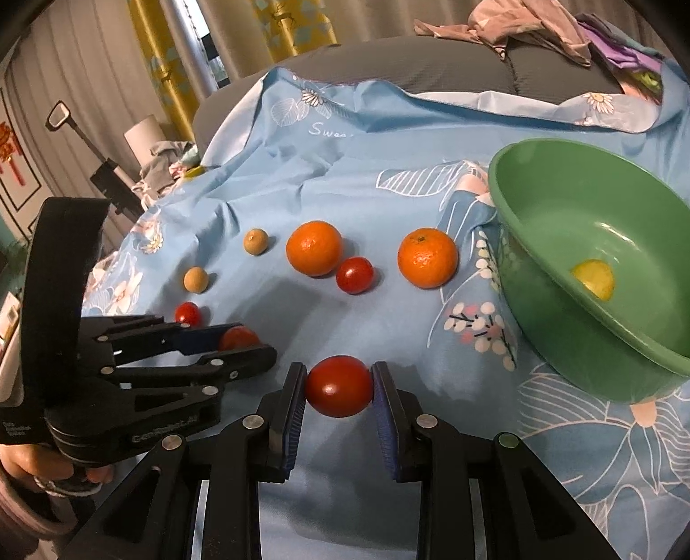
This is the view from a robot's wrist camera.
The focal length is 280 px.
Question: Does the tilted green bowl near <560, 172> lie beyond 41 cm of the camera?
Answer: nope

Question: What depth would a depth sensor at the camera report for the surface at <268, 519>?
Answer: approx. 8.5 cm

Question: Give the depth of the surface at <520, 120> relative to the camera.
Answer: approx. 36.2 cm

Question: In terms of distance to the camera, which is greater: the surface at <440, 81> or the surface at <463, 188>?
Answer: the surface at <440, 81>

Question: Which object lies further away from the lens, the surface at <317, 104> or the surface at <539, 358>?
Answer: the surface at <317, 104>

